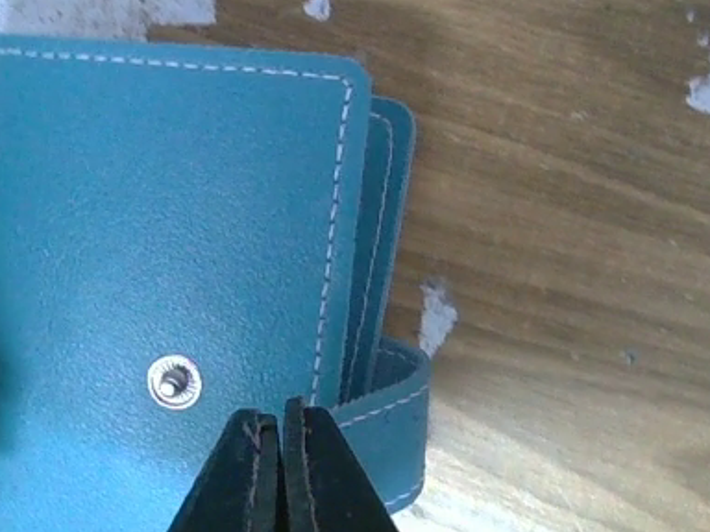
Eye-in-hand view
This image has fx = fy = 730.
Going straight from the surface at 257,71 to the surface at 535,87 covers 47 mm.
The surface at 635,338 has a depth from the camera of 128 mm.
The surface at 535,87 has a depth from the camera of 122 mm.
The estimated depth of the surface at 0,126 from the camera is 113 mm.
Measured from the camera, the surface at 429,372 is 124 mm away.
